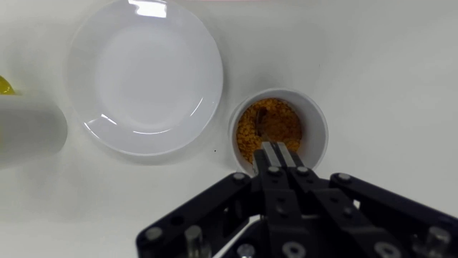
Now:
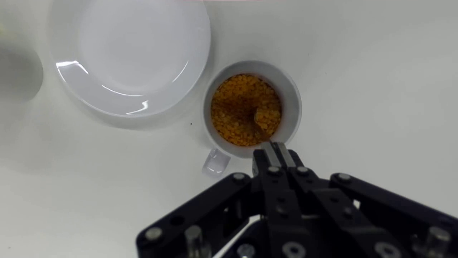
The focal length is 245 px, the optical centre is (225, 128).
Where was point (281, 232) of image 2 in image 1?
on the gripper
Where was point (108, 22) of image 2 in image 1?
[122, 66]
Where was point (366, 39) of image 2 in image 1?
[374, 42]
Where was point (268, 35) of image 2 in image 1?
[277, 54]
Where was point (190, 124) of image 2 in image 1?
[214, 151]
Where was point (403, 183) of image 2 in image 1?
[433, 178]
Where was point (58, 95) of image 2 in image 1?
[83, 143]
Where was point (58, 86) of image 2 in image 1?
[83, 135]
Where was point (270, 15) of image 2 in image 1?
[276, 34]
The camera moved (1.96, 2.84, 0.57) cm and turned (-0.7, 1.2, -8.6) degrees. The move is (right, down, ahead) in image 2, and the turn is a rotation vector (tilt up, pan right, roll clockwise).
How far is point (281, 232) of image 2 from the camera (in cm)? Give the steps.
Same point in image 1: it moves with the camera, so can't triangulate
Depth by eye ≈ 7.5 cm
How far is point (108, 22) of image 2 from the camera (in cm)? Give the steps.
Same point in image 1: (122, 66)
Lens distortion: small
Corrected for the turn = (122, 66) rotated by (0.7, -1.2, 8.6) degrees = (126, 47)
Shift in y = 47 − 22 = 25 px
Pixels from centre = 47 − 128 = -81 px
Depth = (focal length × move down − pixels from centre × move ahead) / shift = (245 × 2.84 − (-81) × 0.57) / 25 = (695.8 − (-46.17)) / 25 = 741.97 / 25 = 29.7 cm
